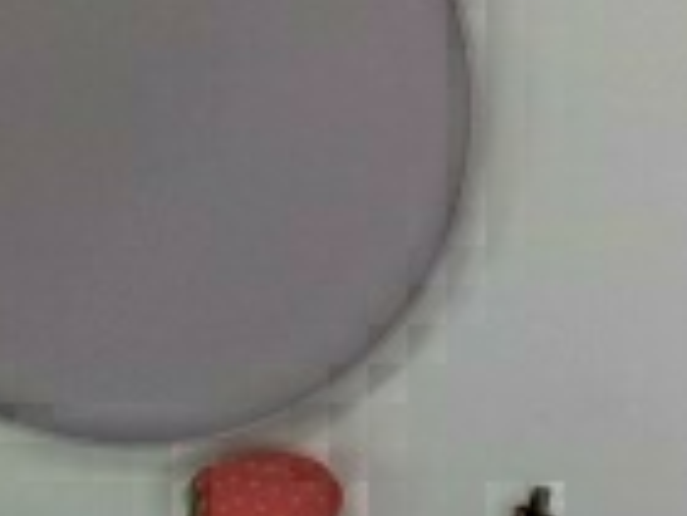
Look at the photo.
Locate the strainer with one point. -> no strainer visible
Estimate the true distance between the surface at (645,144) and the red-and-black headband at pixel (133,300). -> no red-and-black headband in view
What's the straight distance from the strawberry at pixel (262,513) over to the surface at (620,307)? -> about 13.6 cm
